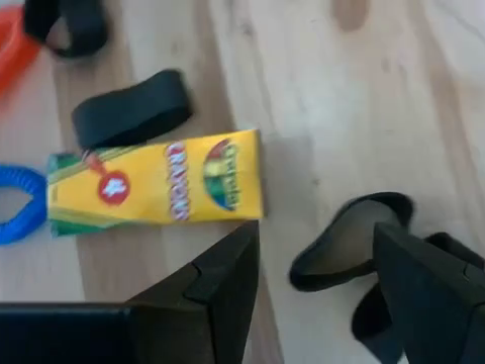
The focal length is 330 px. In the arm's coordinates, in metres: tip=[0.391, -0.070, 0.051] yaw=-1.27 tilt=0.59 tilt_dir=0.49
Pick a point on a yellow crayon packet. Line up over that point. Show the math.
Yellow crayon packet: at (157, 190)
Where the gripper would land: (319, 245)
Offset right in the picture ≈ -0.065 m
Offset up in the picture ≈ 0.021 m
Picture right, in the arm's axes = (cos(yaw), sin(yaw)) = (cos(-1.27), sin(-1.27)) = (0.296, -0.955)
Picture up, in the arm's axes = (-sin(yaw), cos(yaw)) = (0.955, 0.296)
Move = offset right * picture right + offset up * picture up = -0.065 * (0.296, -0.955) + 0.021 * (0.955, 0.296) = (0.001, 0.068) m
New position = tip + move = (0.391, -0.070) + (0.001, 0.068) = (0.392, -0.002) m
Distance to move = sqrt(0.001^2 + 0.068^2) = 0.068 m
Lined up before the move (within 0.02 m)? 0.068 >= 0.02, so no
